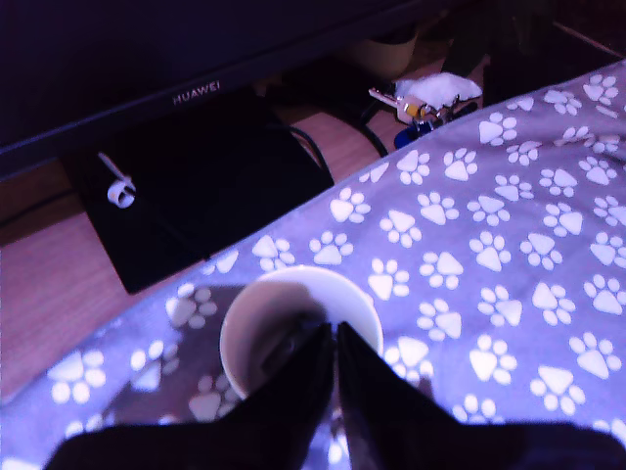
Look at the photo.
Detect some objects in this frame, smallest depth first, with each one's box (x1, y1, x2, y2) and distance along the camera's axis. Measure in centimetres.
1. black Huawei monitor: [0, 0, 458, 180], 21.3 cm
2. white cup: [220, 265, 382, 399], 26.0 cm
3. white crumpled tissue: [395, 72, 482, 111], 42.3 cm
4. black cable: [266, 85, 388, 158], 42.7 cm
5. beige plant pot: [337, 32, 418, 80], 43.3 cm

